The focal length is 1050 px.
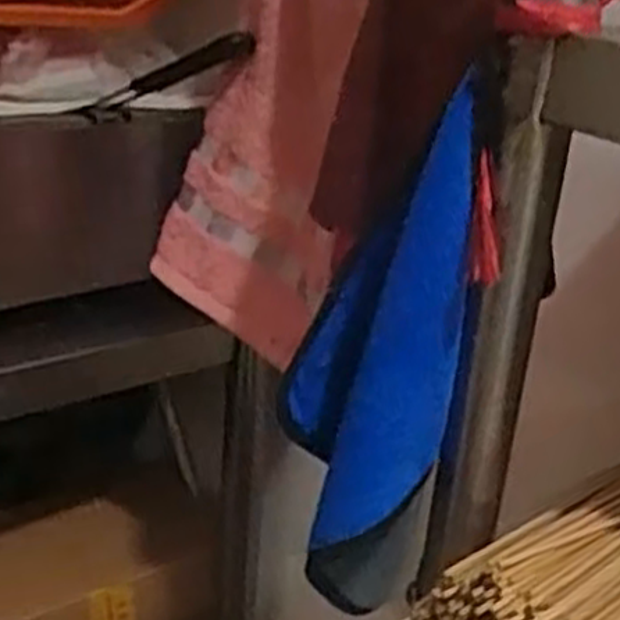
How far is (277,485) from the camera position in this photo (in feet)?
3.281

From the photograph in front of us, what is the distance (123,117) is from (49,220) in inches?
3.82

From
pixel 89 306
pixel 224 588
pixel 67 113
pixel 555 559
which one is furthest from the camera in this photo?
pixel 224 588

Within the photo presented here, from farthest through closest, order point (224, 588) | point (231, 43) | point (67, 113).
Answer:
point (224, 588), point (67, 113), point (231, 43)

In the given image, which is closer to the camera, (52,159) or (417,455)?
(417,455)

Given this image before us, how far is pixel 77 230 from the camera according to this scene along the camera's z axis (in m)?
0.792

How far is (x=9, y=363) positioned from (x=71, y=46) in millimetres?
252

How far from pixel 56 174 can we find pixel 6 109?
6.1 centimetres

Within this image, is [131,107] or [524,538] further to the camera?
[131,107]

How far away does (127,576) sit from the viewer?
98.3 cm

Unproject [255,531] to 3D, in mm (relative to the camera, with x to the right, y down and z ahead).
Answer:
(-54, 218, 1026)

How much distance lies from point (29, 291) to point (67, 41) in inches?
8.10

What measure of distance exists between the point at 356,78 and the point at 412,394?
18.9 cm

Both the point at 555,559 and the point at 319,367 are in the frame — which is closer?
the point at 555,559

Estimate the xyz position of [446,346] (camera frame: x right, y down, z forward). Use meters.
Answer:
(0.065, 0.018, 0.496)

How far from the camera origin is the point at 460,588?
48.5 cm

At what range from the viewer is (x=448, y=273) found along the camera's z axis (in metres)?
0.480

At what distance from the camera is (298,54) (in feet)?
2.114

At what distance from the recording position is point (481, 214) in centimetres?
46.4

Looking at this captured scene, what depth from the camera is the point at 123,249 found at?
80.9 cm

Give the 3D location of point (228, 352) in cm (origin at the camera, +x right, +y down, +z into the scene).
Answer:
(-6.6, 3.5, 85.8)

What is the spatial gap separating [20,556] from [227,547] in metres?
0.193

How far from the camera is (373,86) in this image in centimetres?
58.0
